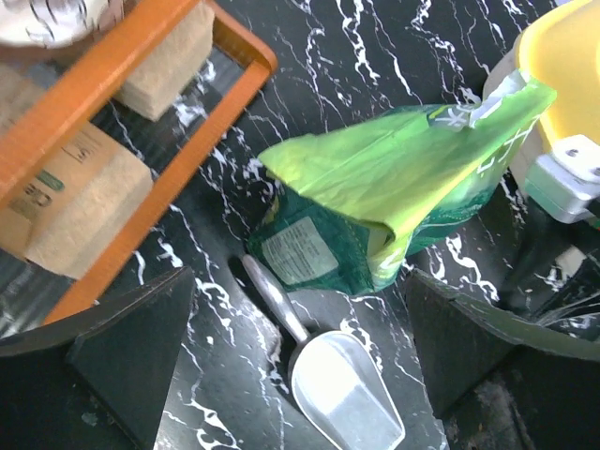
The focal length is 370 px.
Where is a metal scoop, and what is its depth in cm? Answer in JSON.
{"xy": [340, 393], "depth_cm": 36.3}
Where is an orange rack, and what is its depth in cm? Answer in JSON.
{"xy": [78, 96], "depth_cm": 18.3}
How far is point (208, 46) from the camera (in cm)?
33.8
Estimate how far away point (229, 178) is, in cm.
36.4
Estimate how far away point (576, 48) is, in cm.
36.6
